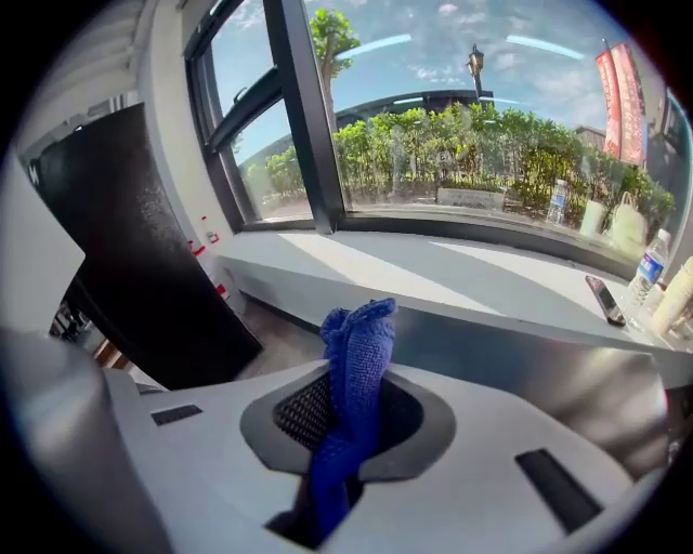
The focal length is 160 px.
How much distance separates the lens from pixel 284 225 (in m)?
0.809

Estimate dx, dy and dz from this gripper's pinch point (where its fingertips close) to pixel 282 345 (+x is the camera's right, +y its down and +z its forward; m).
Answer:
(-0.331, 0.271, 0.622)

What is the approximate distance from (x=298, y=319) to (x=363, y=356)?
709 mm

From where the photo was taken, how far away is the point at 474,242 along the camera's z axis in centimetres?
42.4

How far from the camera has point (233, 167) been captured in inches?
33.49

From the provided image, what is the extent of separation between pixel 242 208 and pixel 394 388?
1.439 m

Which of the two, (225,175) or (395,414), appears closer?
(395,414)

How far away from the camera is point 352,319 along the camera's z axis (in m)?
0.089

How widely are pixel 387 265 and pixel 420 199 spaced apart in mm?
323

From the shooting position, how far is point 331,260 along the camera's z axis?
1.553 feet

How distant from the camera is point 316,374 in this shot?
0.079 m

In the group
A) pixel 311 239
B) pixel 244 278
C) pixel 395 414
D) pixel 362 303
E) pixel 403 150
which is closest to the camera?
pixel 395 414

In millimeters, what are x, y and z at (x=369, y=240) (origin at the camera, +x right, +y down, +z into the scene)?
(60, -128, 537)

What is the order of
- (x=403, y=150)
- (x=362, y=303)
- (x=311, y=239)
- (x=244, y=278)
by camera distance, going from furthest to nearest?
(x=244, y=278)
(x=311, y=239)
(x=403, y=150)
(x=362, y=303)

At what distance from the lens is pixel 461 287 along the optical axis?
29.9 centimetres

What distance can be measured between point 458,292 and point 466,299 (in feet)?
0.069

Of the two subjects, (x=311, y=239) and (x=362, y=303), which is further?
(x=311, y=239)

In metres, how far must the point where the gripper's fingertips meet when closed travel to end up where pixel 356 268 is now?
0.319

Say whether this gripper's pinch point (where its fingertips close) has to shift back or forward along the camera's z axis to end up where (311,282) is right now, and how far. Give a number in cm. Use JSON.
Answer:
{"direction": "forward", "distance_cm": 34.1}

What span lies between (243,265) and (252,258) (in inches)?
3.56

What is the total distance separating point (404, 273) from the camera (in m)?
0.369

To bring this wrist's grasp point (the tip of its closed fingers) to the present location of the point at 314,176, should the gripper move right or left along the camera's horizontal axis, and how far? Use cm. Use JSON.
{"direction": "left", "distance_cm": 12.4}

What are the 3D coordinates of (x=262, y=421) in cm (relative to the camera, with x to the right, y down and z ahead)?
(-3.1, 5.0, 4.2)

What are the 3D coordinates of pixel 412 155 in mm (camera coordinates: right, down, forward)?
(199, -411, 448)

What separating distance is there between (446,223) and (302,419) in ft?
1.837

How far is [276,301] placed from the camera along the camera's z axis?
2.389 feet

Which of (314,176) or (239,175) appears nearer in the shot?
(314,176)
